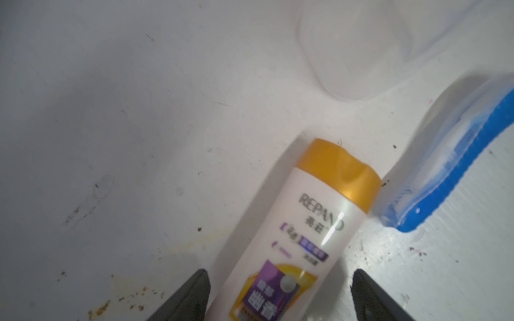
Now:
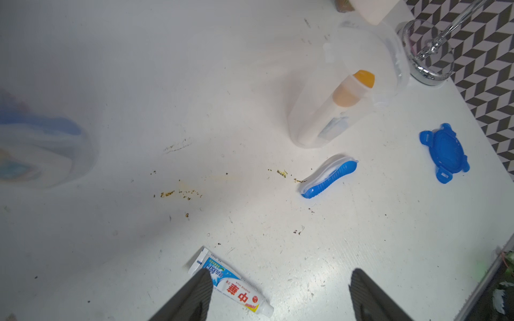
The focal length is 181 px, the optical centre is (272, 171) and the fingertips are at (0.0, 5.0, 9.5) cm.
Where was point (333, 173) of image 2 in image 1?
[470, 140]
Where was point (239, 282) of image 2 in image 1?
out of view
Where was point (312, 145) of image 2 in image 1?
[380, 84]
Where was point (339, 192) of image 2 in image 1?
[485, 180]
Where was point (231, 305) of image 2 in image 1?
out of view
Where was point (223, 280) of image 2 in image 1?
out of view
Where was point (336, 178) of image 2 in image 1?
[480, 149]
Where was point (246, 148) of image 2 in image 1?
[223, 152]
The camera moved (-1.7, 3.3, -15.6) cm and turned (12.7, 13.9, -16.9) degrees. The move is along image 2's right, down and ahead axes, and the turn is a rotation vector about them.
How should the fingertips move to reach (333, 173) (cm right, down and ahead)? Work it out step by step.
In image 1: (470, 140)
Lens distortion: small
With the camera's turn undone = (470, 140) rotated by (-12.7, -13.9, 16.9) degrees = (390, 225)
Parallax in x = 390 - 333 = 57 px
Pixels from centre = 390 - 272 = 118 px
Depth = (focal length * move right - pixels from centre * move ahead) / parallax = (181 * (-1.7) - 118 * (-15.6)) / 57 = (-307.7 - (-1840.8)) / 57 = 1533.1 / 57 = 26.9 cm
Right of the camera ~ 9.1 cm
Down from the camera ~ 0.1 cm
From the fingertips = (right, down, depth) - fingertips = (9.1, 0.1, 26.9) - (0.0, 5.0, 9.5) = (9.1, -4.9, 17.4) cm
Between the fingers? no
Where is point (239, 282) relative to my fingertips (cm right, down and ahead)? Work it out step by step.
In image 1: out of view, so can't triangulate
Depth ~ 20.7 cm
Right of the camera ~ -3.9 cm
Down from the camera ~ 11.9 cm
From the fingertips = (right, down, depth) - fingertips = (-3.9, 11.9, 20.7) - (0.0, 5.0, 9.5) = (-3.9, 6.9, 11.2) cm
Between the fingers? no
